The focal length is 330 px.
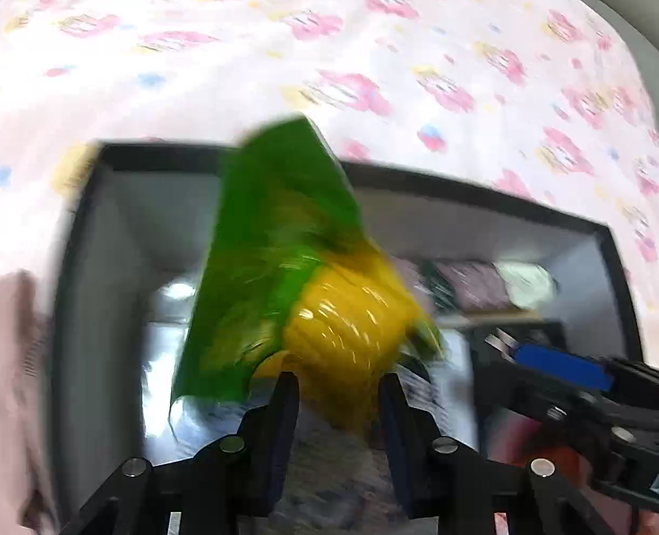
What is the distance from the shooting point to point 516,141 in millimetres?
348

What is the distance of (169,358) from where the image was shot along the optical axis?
0.432 ft

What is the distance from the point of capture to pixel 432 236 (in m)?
0.172

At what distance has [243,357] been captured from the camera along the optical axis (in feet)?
0.365

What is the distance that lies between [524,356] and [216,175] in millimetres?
171

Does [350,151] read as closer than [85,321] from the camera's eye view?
No

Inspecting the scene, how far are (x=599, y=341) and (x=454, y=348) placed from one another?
0.413ft

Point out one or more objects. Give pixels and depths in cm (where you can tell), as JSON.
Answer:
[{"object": "pink cloth", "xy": [5, 378]}, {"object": "corn packet", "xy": [337, 334], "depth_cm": 10.9}]

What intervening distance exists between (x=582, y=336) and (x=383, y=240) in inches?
6.92

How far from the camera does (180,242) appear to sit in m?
0.151

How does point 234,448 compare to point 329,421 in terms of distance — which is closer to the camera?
point 234,448

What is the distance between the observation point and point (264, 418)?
8.5 centimetres

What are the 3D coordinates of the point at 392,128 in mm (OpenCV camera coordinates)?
(57, -130, 284)

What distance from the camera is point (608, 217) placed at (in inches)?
12.34

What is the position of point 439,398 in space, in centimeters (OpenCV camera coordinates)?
(5.8, 6.8, 15.6)

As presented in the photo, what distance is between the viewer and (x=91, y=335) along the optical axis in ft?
0.309

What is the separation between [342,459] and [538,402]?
3.54 inches

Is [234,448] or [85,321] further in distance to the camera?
[85,321]
